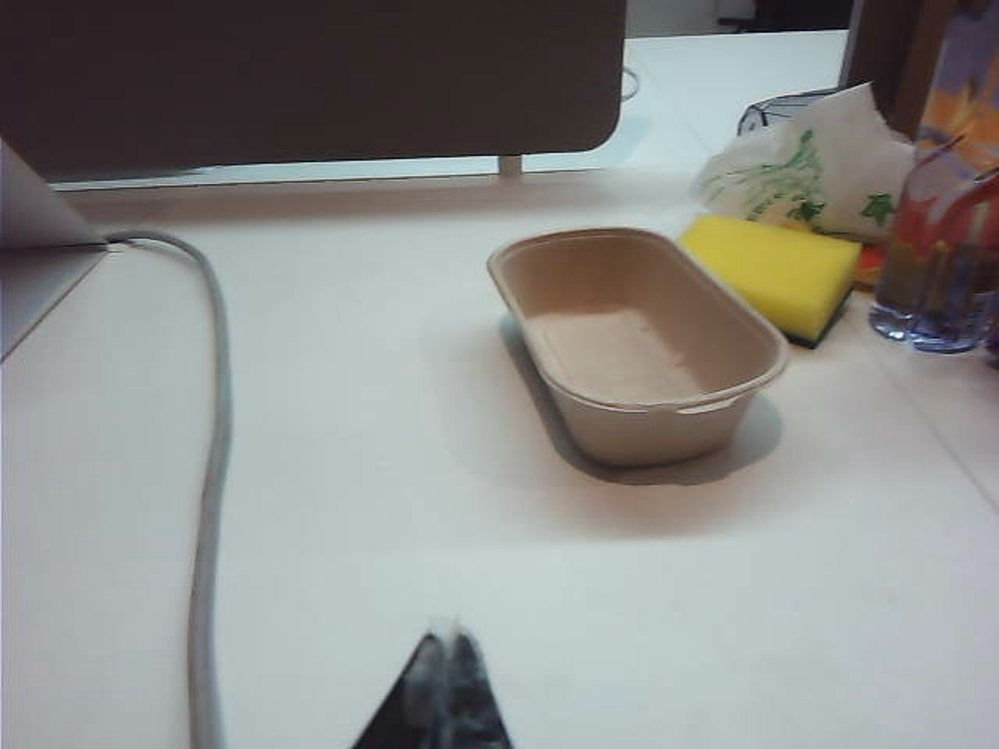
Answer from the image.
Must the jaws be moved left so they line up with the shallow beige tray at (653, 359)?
No.

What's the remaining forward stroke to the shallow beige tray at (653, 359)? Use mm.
~284 mm.

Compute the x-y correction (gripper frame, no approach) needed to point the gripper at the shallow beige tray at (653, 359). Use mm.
Right 85 mm, down 121 mm.

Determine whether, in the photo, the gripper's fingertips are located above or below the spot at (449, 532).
Below.

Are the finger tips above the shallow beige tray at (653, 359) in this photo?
No.

